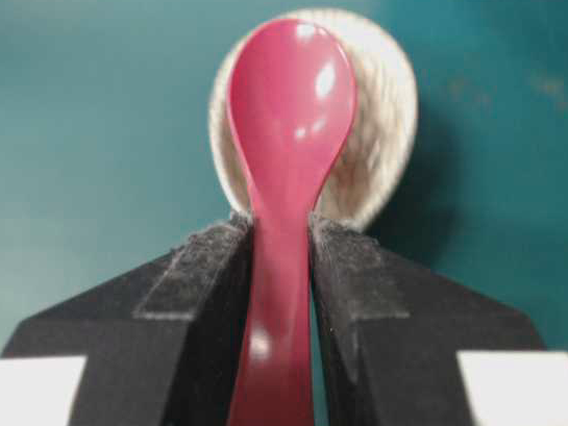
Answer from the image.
Which has the larger distance to the camera, the surface at (x=89, y=254) or the surface at (x=161, y=346)? surface at (x=89, y=254)
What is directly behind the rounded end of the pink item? A rounded cream-white object
Depth to the shiny red-pink soup spoon at pixel (x=281, y=211), please. Use centimetres. Digits only. 15.7
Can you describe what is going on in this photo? A shiny pink spoon is between two black gripper fingers, with its rounded end pointing toward the top of the photo. Behind it is a rounded, cream-white object with a textured look. The background is a teal surface.
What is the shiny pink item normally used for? Scooping, serving or eating food
